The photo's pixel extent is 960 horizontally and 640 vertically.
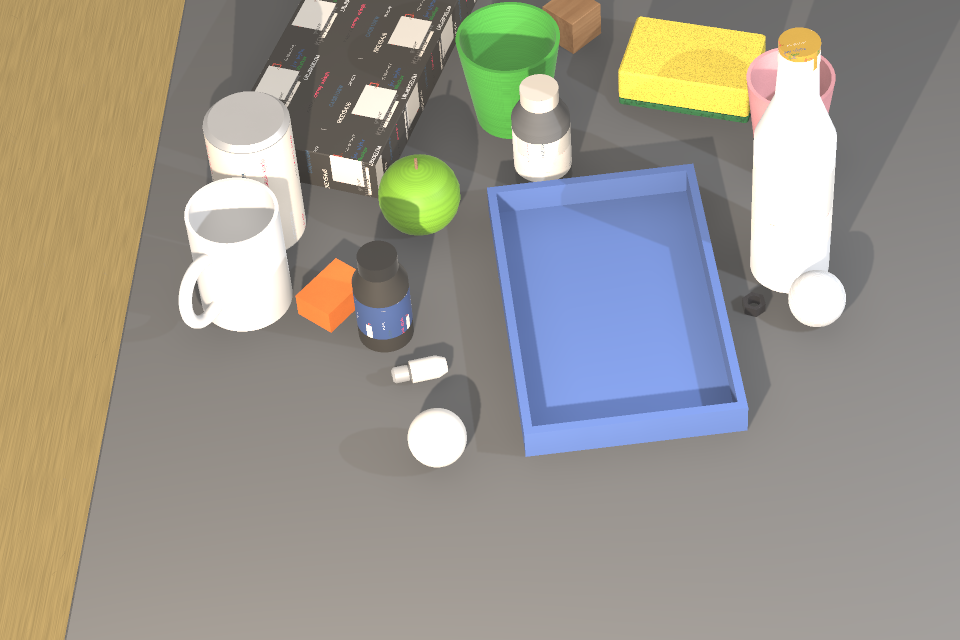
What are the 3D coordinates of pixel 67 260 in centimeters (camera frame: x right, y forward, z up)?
(-51.7, 332.3, 7.5)

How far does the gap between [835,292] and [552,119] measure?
0.850ft

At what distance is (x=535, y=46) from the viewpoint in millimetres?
2131

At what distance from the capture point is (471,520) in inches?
74.18

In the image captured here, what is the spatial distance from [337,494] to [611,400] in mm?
213

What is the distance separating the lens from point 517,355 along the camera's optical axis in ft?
6.394

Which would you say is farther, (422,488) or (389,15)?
(389,15)

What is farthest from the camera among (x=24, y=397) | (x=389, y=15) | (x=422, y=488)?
(x=24, y=397)

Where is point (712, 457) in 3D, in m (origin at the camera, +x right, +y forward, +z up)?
(0.167, 1.909, -0.099)

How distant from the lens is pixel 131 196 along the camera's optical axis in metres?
3.391

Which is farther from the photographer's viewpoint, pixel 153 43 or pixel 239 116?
pixel 153 43

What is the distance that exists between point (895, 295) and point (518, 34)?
376 millimetres

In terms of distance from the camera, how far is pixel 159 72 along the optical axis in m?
3.540

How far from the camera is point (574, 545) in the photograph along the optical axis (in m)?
1.865

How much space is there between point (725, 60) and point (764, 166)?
22.8 centimetres

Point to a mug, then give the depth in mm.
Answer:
(235,257), 1951 mm

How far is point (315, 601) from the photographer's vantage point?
72.66 inches

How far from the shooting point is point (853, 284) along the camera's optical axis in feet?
6.596

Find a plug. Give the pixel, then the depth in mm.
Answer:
(420,370), 1959 mm
